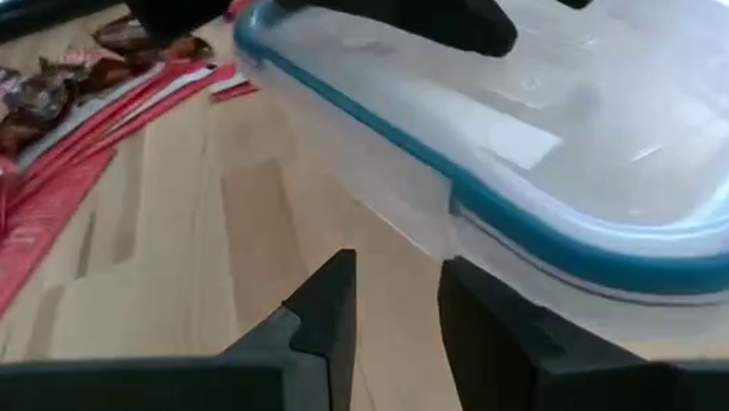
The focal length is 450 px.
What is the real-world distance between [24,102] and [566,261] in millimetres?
331

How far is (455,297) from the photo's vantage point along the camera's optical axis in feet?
0.292

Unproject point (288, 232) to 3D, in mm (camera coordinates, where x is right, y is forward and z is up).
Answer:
(-33, 195, -12)

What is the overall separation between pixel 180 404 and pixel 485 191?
77 millimetres

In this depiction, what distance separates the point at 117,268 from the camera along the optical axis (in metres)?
0.201

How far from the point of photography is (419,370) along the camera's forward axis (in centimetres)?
14.1

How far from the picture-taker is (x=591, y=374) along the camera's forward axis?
0.047 metres

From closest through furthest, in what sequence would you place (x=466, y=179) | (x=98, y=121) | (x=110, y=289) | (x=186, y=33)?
(x=466, y=179) < (x=186, y=33) < (x=110, y=289) < (x=98, y=121)

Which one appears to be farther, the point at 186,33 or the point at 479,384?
the point at 186,33

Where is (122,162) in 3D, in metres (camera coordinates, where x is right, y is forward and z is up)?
(-0.143, 0.262, 0.025)

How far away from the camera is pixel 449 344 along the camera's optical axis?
0.095 meters

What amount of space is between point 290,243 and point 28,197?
170 mm

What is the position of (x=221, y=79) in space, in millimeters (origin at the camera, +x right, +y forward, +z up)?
(-98, 304, 87)

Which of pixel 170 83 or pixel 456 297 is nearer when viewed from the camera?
pixel 456 297

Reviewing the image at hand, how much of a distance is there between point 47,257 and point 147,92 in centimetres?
13.4

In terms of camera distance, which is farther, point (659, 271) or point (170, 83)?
point (170, 83)

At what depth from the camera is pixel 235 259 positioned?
7.49 inches

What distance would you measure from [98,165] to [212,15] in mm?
160

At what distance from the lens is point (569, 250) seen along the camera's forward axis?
0.089 meters

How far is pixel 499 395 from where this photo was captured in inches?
2.78

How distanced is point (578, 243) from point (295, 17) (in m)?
0.116

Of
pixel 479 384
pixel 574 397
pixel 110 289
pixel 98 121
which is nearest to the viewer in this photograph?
pixel 574 397

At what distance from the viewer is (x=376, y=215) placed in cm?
19.1
